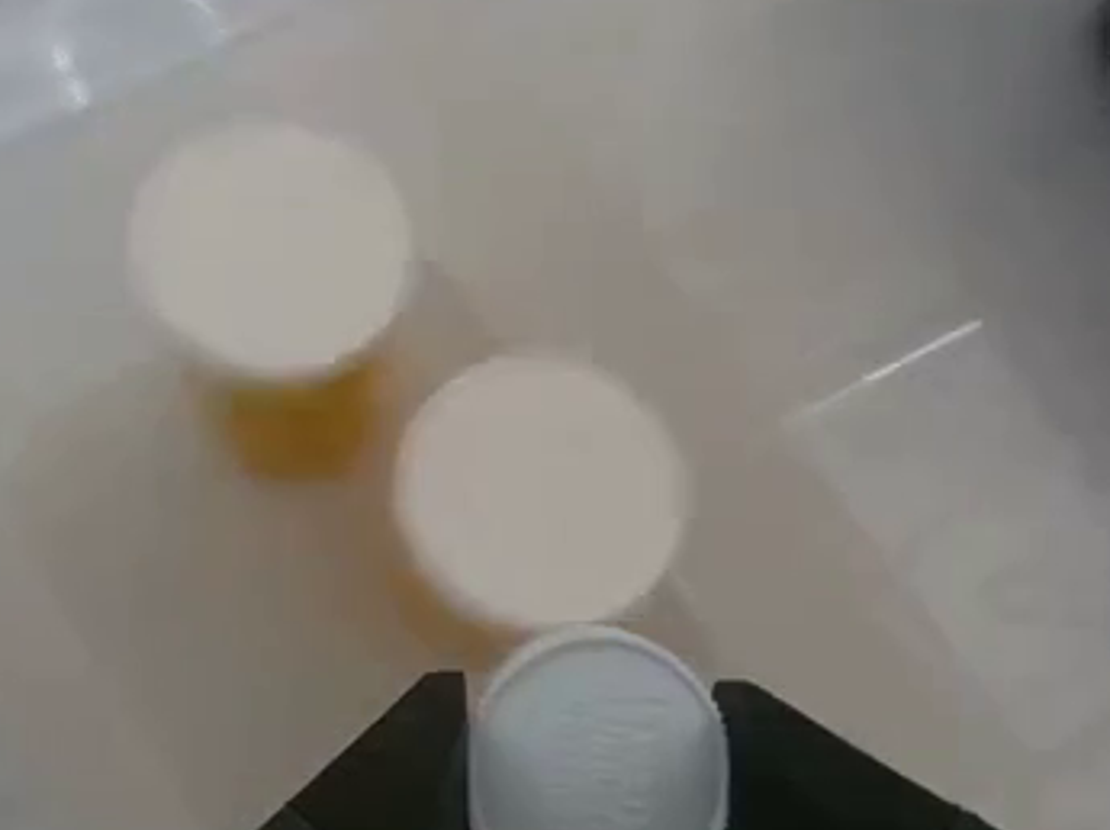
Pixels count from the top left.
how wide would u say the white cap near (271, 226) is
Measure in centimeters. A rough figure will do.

That'd be about 5 centimeters.

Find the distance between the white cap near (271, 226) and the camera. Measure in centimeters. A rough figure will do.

Its depth is about 18 centimeters.

